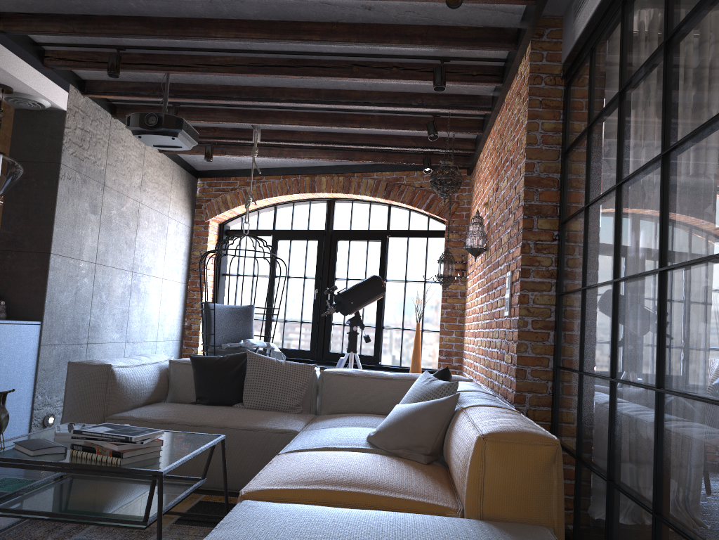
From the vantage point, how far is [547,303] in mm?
3289

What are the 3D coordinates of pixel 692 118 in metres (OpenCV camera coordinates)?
(0.98, -0.46, 1.83)

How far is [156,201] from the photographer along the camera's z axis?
6389 millimetres

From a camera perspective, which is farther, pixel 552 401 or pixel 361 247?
pixel 361 247

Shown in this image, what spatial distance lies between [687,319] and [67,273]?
4.39 metres

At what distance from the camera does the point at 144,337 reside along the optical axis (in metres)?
6.29

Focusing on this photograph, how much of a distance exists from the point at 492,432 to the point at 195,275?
5918 millimetres

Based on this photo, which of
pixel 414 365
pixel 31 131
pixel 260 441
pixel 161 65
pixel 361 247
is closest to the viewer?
pixel 260 441

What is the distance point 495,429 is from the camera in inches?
83.3

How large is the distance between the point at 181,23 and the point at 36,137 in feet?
5.56

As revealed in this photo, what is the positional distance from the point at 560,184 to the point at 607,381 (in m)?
1.27

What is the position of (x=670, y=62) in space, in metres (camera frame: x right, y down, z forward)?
(1.01, -0.68, 2.02)

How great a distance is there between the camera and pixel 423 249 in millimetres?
45012

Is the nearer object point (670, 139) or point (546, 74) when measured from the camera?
point (670, 139)

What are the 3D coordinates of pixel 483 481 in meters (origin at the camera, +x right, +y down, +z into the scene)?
(0.41, 0.68, 2.05)

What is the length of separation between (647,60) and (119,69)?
3374 mm

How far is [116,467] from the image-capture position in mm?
2144

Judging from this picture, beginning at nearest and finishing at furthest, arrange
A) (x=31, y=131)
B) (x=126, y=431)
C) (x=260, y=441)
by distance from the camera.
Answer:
1. (x=126, y=431)
2. (x=260, y=441)
3. (x=31, y=131)

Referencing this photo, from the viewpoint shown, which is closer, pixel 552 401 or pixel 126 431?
pixel 126 431

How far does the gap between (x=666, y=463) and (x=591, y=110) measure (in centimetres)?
167

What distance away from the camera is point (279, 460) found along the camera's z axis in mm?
2627

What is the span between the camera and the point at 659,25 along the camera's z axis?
212 cm

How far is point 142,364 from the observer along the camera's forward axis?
3.98 metres
